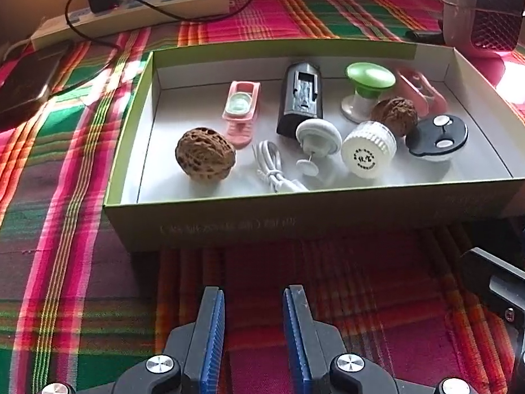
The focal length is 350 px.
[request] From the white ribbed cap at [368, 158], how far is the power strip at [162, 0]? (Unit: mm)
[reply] 328 mm
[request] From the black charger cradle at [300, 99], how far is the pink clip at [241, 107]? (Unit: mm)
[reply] 37 mm
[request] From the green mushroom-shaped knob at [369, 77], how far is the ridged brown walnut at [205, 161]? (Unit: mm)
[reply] 117 mm
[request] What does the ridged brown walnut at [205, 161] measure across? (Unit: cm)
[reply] 3.1 cm
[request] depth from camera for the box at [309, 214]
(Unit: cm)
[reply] 14.4 cm
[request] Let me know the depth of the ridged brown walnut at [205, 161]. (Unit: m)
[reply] 0.169 m
